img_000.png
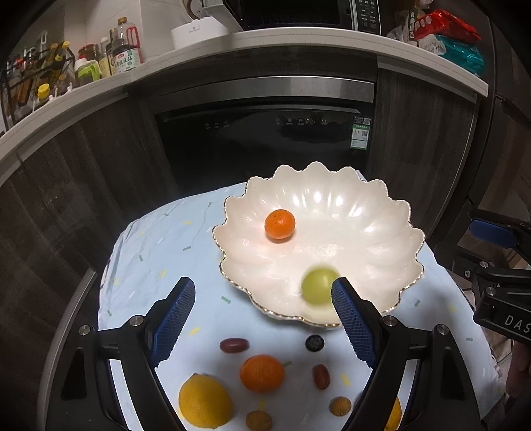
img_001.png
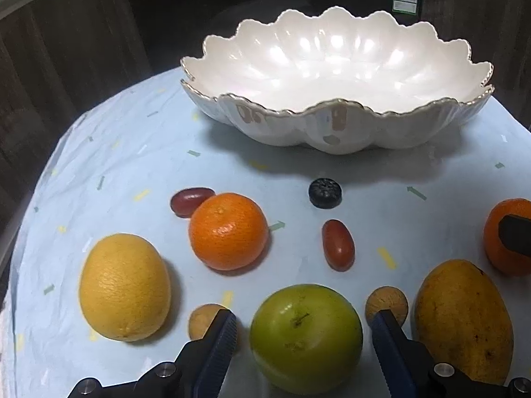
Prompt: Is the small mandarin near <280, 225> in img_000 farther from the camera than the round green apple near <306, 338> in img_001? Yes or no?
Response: Yes

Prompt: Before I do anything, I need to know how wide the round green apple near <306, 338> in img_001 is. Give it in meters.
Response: Roughly 0.045 m

